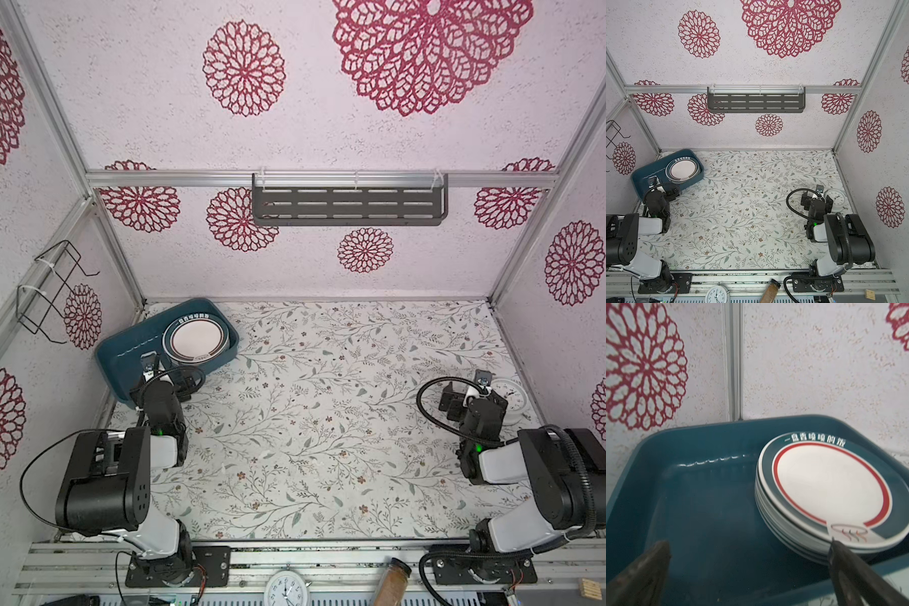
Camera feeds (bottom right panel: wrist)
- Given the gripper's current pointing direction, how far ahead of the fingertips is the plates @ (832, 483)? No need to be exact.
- roughly 13 centimeters
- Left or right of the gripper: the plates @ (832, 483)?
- right
